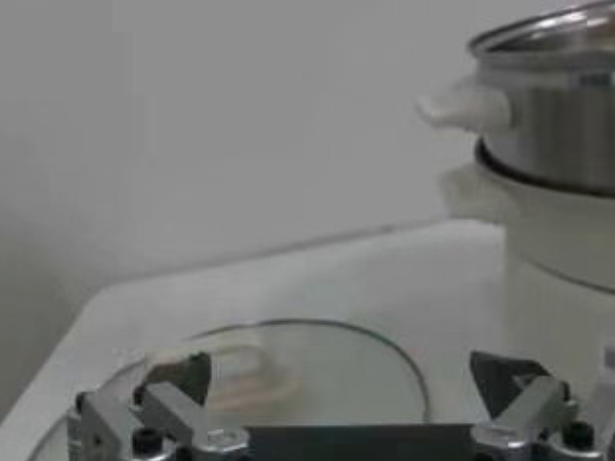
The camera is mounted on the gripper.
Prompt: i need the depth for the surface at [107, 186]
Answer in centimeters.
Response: The depth is 74.0 cm.

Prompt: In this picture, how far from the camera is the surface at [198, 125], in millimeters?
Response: Close to 714 mm.

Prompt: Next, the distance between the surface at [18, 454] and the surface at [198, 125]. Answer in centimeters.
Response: Straight line: 37.5 cm.

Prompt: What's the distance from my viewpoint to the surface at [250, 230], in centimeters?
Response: Roughly 75.4 cm from the viewpoint.

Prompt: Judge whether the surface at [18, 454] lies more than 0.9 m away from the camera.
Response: no

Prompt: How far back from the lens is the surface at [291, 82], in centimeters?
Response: Roughly 69.6 cm.

